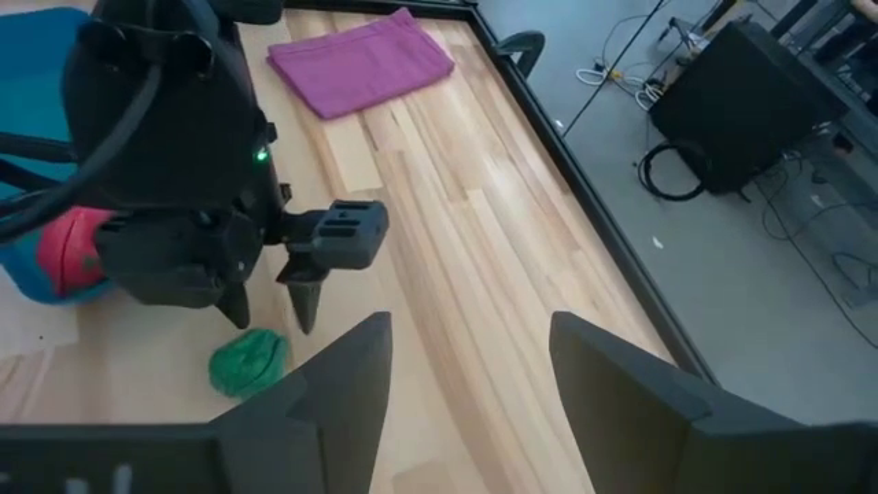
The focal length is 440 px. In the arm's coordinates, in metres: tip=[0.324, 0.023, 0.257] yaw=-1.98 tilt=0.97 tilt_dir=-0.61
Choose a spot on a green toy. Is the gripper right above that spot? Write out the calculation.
Green toy: at (248, 362)
Going straight down, the gripper lands at: (346, 468)
Offset right in the picture ≈ -0.080 m
Offset up in the picture ≈ 0.060 m
Picture right, in the arm's axes = (cos(yaw), sin(yaw)) = (cos(-1.98), sin(-1.98)) = (-0.398, -0.917)
Picture up, in the arm's axes = (-sin(yaw), cos(yaw)) = (0.917, -0.398)
Move = offset right × picture right + offset up × picture up = -0.080 × (-0.398, -0.917) + 0.060 × (0.917, -0.398) = (0.087, 0.049) m
Target = tip + move = (0.324, 0.023) + (0.087, 0.049) = (0.411, 0.072) m
Distance to move = √(0.087² + 0.049²) = 0.100 m
Lined up (within 0.02 m)? 0.100 ≥ 0.02, so no
